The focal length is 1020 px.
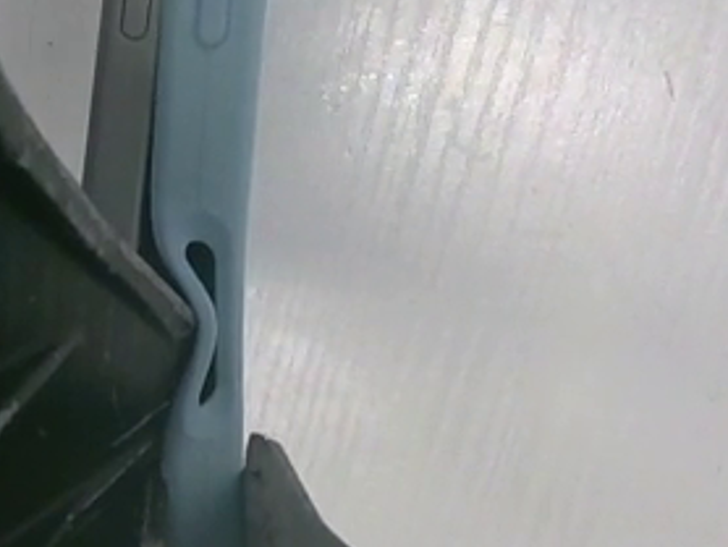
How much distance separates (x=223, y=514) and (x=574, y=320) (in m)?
0.118

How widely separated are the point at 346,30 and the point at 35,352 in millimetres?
126

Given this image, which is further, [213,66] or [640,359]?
[640,359]

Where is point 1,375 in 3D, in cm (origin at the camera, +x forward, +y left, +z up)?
(8.0, 2.9, -0.8)

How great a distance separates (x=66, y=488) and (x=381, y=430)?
128 mm

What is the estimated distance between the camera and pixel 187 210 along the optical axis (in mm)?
108

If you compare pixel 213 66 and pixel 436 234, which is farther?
pixel 436 234

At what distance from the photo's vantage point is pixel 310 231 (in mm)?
207

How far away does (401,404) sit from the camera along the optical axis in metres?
0.219

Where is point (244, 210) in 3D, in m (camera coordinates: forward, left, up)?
(0.111, 0.013, 0.007)

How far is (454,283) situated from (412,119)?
3.5 centimetres

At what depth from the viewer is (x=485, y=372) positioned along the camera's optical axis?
0.718ft

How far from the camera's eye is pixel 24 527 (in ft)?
0.296

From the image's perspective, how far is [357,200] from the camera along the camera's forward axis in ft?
0.675

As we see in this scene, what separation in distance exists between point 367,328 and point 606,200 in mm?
53

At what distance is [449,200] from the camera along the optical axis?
207mm

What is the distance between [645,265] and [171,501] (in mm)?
129

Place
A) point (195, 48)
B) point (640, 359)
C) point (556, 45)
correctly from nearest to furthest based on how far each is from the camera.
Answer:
point (195, 48) < point (556, 45) < point (640, 359)

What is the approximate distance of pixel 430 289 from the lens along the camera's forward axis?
213 millimetres

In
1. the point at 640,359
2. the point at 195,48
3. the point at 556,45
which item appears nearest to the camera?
the point at 195,48

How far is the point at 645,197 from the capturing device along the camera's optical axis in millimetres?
211

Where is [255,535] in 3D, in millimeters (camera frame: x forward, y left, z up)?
(102, 11, -27)

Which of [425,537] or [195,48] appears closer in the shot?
[195,48]
